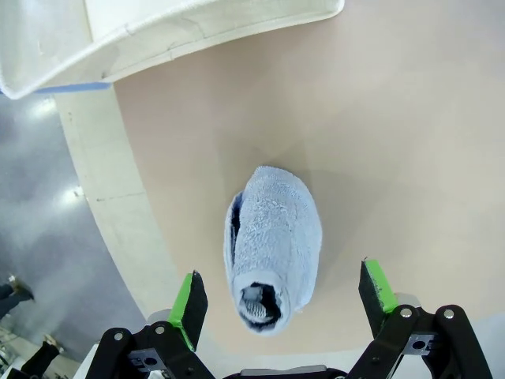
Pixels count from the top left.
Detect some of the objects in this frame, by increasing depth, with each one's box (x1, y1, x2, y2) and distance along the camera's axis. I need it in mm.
light blue rolled towel: [224, 167, 322, 336], 144 mm
white plastic bin: [0, 0, 344, 99], 206 mm

